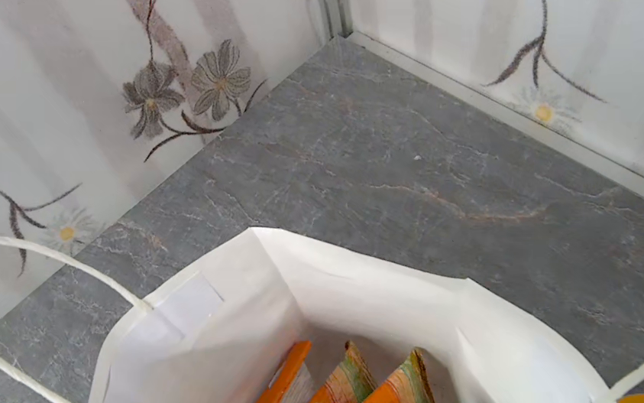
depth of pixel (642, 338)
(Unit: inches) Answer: Maybe 19.5in.
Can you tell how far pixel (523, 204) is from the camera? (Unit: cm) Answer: 58.0cm.
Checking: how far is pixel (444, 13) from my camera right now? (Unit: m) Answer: Its depth is about 0.643m.
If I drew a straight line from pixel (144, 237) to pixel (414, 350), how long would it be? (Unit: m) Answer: 0.414m
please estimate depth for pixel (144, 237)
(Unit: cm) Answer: The camera is 62.7cm from pixel (144, 237).
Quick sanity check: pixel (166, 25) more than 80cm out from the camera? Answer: nope
